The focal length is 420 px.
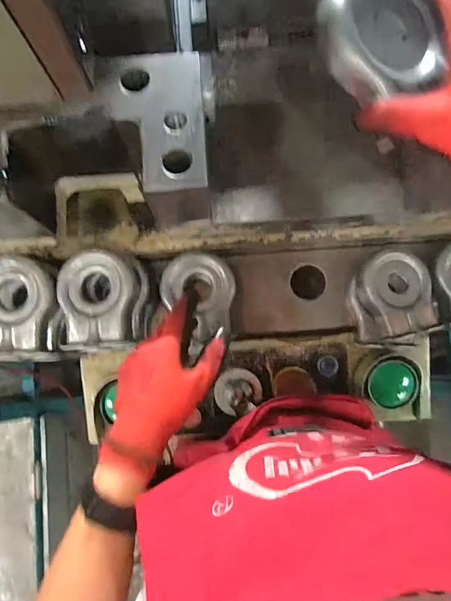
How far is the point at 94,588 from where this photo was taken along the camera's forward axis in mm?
321

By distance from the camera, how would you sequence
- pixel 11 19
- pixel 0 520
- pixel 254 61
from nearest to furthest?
pixel 11 19, pixel 254 61, pixel 0 520

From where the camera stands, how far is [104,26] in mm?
424

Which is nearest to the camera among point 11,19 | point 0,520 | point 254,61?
point 11,19

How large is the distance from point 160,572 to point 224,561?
0.119 feet

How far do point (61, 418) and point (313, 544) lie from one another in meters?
0.872

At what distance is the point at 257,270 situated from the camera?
0.590 meters

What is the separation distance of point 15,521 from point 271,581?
0.923 metres

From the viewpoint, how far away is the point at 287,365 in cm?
59.0

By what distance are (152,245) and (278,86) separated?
245 millimetres

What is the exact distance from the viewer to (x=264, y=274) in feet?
1.940

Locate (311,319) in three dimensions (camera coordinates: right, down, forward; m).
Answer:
(0.121, 0.027, 0.588)

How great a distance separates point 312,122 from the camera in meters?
0.484

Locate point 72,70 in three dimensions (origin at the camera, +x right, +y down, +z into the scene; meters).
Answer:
(-0.082, -0.123, 0.230)

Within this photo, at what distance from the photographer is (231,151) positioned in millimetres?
505

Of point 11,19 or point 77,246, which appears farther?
point 77,246

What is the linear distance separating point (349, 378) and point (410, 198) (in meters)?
0.254

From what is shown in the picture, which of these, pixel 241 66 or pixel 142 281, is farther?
pixel 142 281

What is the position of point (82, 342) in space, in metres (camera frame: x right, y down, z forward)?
(-0.171, 0.051, 0.499)

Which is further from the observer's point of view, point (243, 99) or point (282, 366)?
point (282, 366)

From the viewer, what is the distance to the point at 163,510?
272 mm

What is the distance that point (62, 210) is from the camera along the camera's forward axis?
0.508m

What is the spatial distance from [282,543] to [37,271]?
424 mm
